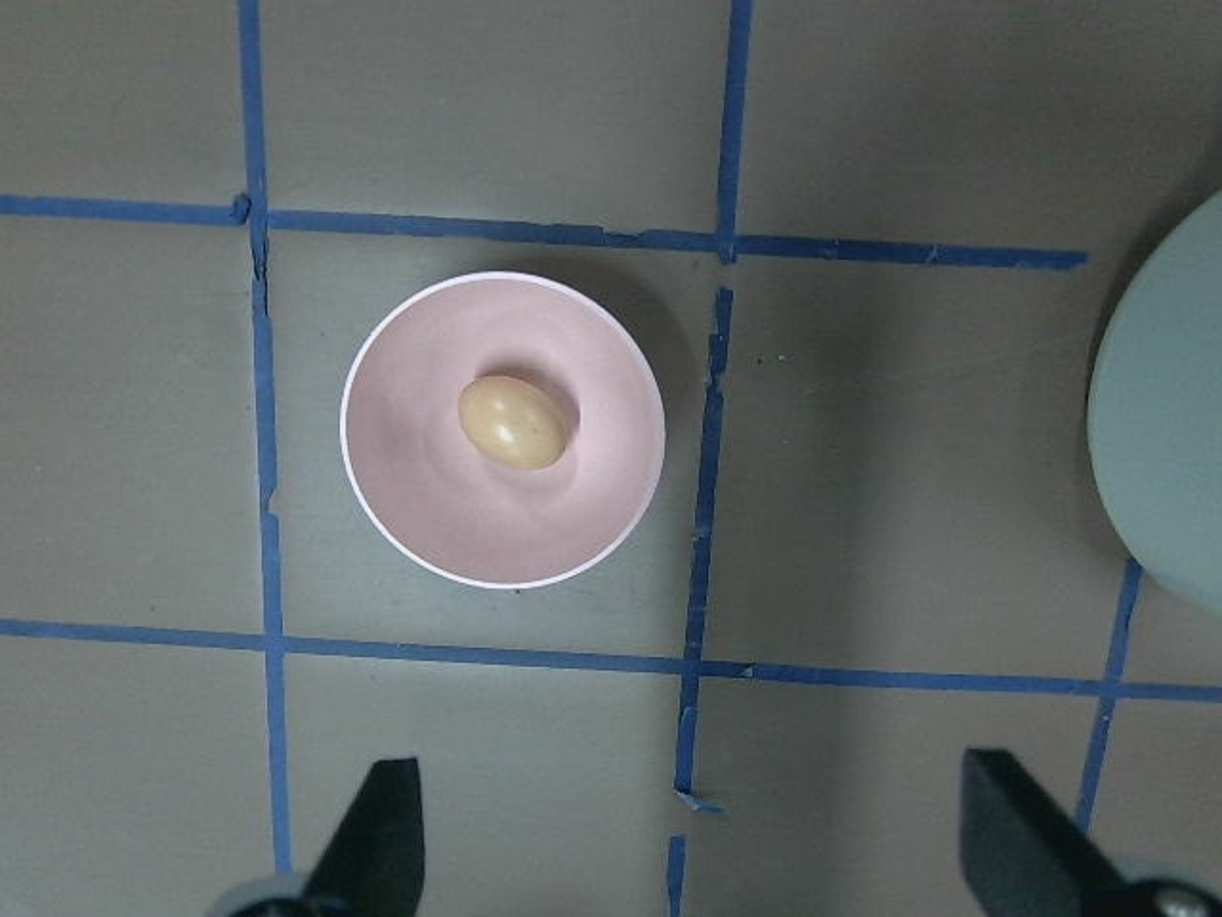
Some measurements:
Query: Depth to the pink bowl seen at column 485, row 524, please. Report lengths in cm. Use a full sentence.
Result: From where the picture was taken, the pink bowl seen at column 485, row 524 is about 45.8 cm away.
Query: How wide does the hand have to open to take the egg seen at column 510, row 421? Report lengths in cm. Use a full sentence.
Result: Side to side, the width of the egg seen at column 510, row 421 is about 5.8 cm.
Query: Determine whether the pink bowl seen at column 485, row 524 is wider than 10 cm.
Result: yes
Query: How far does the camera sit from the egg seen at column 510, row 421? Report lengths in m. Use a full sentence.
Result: Measured from the camera, the egg seen at column 510, row 421 is 0.434 m away.
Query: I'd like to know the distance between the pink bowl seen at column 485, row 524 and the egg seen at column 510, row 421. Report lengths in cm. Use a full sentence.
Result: The direct distance between the pink bowl seen at column 485, row 524 and the egg seen at column 510, row 421 works out to 5.9 cm.
